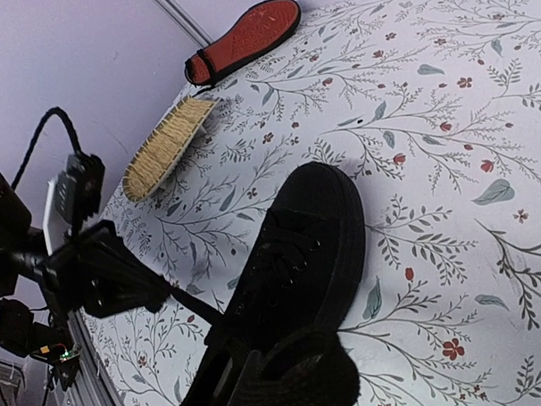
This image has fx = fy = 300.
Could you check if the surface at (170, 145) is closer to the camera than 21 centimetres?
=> no
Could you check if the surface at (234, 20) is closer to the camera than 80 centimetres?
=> yes
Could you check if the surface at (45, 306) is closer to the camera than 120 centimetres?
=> yes
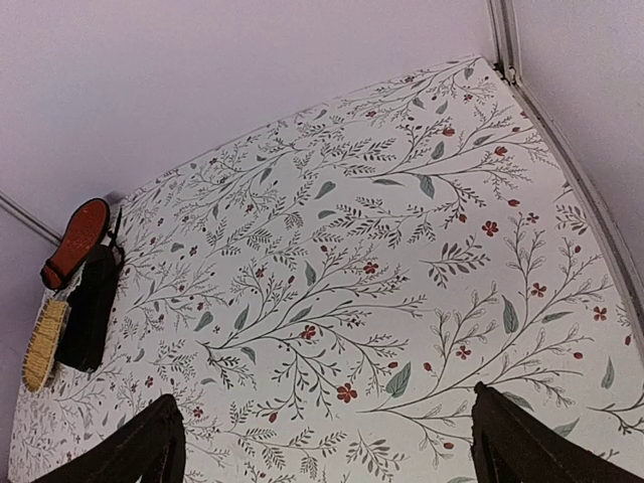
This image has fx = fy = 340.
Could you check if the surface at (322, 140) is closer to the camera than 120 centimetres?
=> yes
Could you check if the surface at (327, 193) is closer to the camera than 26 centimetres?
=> no
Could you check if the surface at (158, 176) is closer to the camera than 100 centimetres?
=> yes
